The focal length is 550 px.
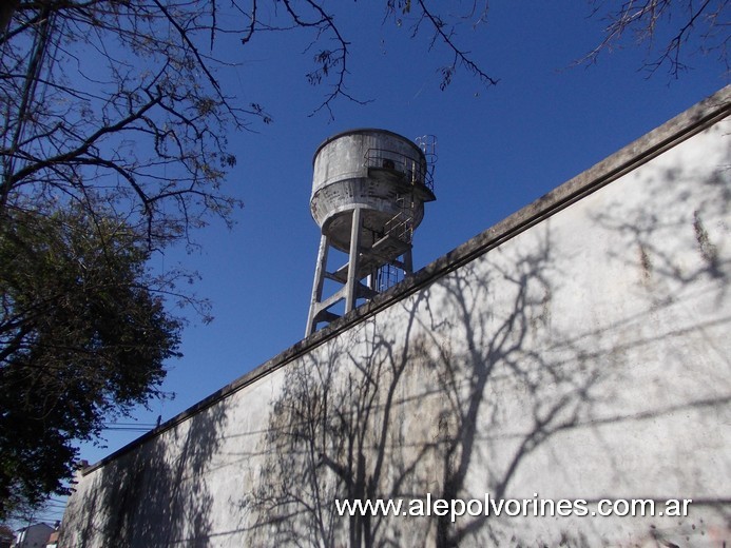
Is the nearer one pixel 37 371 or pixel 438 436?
pixel 438 436

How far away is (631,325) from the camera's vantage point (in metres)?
3.70

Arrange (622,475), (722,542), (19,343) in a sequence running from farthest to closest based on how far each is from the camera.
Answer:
(19,343) → (622,475) → (722,542)

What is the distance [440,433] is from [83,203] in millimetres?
4385

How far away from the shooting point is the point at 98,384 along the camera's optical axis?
9266mm

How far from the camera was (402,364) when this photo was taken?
19.0 ft

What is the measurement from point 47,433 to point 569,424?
14837 mm

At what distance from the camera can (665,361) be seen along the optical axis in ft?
11.3

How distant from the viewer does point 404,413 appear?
5.48m

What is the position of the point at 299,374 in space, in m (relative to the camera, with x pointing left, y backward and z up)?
(0.91, -7.62, -1.38)

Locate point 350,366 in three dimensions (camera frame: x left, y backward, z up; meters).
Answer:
(0.18, -6.60, -1.10)

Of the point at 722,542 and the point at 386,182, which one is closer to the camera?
the point at 722,542

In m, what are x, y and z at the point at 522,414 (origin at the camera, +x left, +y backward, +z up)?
(-1.19, -4.21, -1.07)

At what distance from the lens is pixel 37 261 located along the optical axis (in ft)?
22.9

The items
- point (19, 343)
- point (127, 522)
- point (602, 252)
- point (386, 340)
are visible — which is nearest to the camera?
point (602, 252)

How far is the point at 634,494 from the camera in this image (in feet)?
11.0

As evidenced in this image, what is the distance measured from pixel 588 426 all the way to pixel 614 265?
1.15 meters

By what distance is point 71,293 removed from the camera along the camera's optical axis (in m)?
7.88

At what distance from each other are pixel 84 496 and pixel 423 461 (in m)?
14.4

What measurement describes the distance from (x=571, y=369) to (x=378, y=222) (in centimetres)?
912

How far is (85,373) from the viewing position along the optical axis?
8500mm

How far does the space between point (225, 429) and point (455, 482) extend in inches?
217
